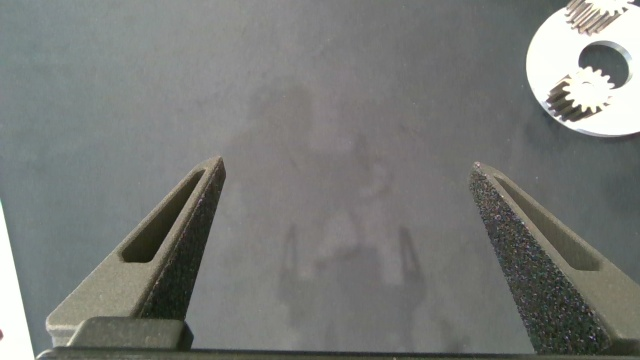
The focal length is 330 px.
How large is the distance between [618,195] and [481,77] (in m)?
0.163

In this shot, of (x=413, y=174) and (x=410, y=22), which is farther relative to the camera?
(x=410, y=22)

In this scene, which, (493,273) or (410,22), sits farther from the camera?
(410,22)

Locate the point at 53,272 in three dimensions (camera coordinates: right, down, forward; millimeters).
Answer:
(-259, 90, 312)

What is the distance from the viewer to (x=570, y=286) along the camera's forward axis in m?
0.073

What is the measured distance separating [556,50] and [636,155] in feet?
0.397

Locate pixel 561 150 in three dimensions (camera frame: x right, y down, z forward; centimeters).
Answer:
(22.7, -2.7, 30.2)

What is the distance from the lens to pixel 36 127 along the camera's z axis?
1.110ft

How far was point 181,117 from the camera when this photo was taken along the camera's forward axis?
1.085 ft

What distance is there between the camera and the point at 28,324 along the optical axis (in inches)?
12.01

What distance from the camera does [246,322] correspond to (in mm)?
296

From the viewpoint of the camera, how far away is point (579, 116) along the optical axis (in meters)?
0.290

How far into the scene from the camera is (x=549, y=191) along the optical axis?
0.973 ft

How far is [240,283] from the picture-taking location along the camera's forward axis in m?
0.302

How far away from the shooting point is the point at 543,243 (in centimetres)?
8.3

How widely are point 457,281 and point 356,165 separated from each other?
0.456 feet

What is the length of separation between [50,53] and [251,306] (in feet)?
1.145

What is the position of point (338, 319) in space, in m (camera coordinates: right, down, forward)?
(0.017, 0.126, 0.291)

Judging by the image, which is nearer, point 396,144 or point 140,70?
point 396,144

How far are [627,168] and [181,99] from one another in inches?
17.03

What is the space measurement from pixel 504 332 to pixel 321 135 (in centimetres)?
24.1
